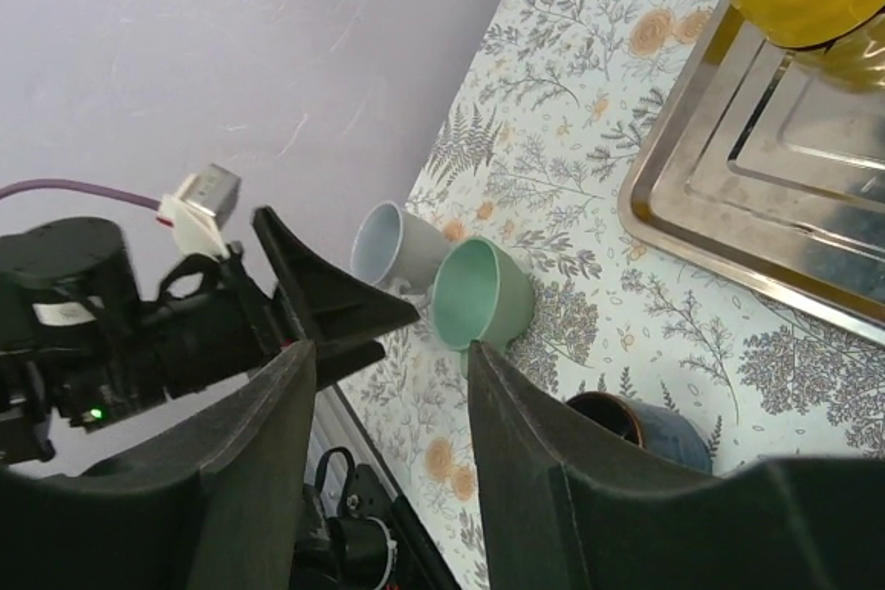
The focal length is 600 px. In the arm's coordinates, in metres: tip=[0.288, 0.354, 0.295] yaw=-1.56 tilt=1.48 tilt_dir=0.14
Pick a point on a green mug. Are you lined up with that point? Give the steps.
Green mug: at (465, 311)
Where the gripper would land if it went straight down: (865, 489)
Offset right in the image: about -0.228 m
Offset up in the image: about 0.181 m
Image right, in the arm's axes = (cos(yaw), sin(yaw)) = (cos(-1.56), sin(-1.56)) = (0.011, -1.000)
Image up, in the arm's axes = (-sin(yaw), cos(yaw)) = (1.000, 0.011)
Move = offset right * image right + offset up * image up = -0.228 * (0.011, -1.000) + 0.181 * (1.000, 0.011) = (0.178, 0.230) m
Target = tip + move = (0.288, 0.354) + (0.178, 0.230) = (0.466, 0.584) m
Distance to move = sqrt(0.178^2 + 0.230^2) = 0.291 m
Lined up (within 0.02 m)? 0.291 >= 0.02, so no
